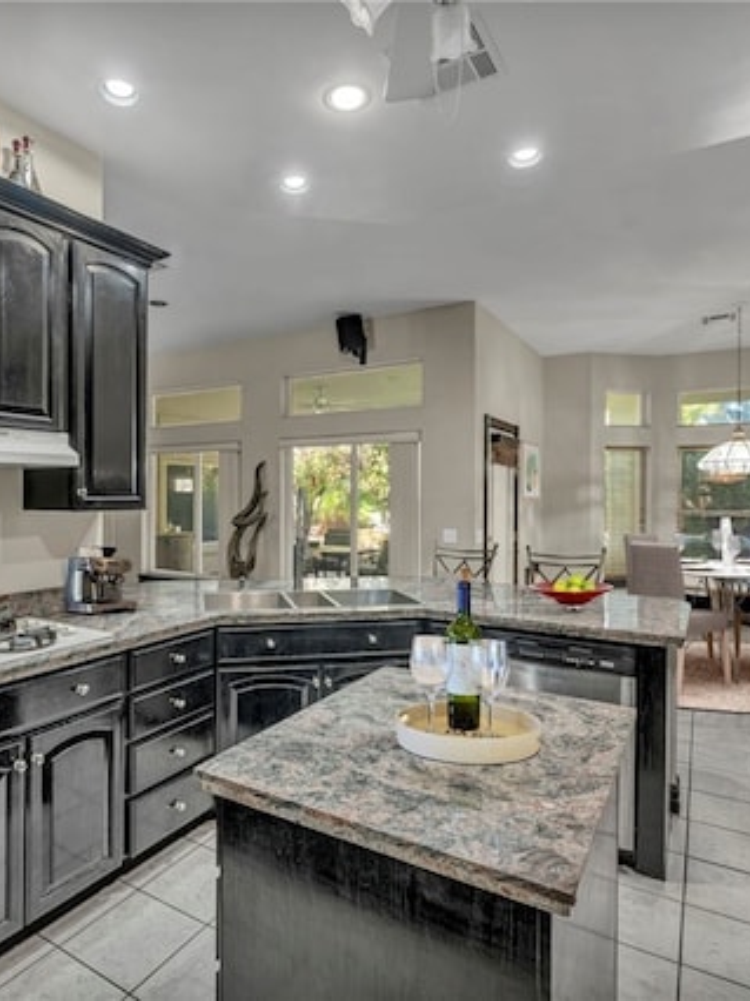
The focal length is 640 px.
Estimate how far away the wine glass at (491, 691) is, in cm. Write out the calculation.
Opposite edges: (487, 638), (491, 732)
Actual span ≈ 19.9 cm
Apparent span = sqrt((491 - 487)^2 + (732 - 638)^2) = 94 px
Depth = focal length * actual span / apparent span = 640 * 19.9 / 94 = 135.5 cm
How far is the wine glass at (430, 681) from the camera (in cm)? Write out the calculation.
Opposite edges: (428, 634), (428, 726)
Actual span ≈ 19.9 cm
Apparent span = 726 - 634 = 92 px
Depth = focal length * actual span / apparent span = 640 * 19.9 / 92 = 138.4 cm
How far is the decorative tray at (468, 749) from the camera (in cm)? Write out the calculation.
Opposite edges: (395, 735), (541, 735)
Actual span ≈ 29.5 cm
Apparent span = 541 - 395 = 146 px
Depth = focal length * actual span / apparent span = 640 * 29.5 / 146 = 129.3 cm
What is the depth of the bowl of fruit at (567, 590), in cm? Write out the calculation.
Opposite edges: (533, 588), (610, 587)
Actual span ≈ 34.5 cm
Apparent span = sqrt((610 - 533)^2 + (588 - 587)^2) = 77 px
Depth = focal length * actual span / apparent span = 640 * 34.5 / 77 = 286.8 cm
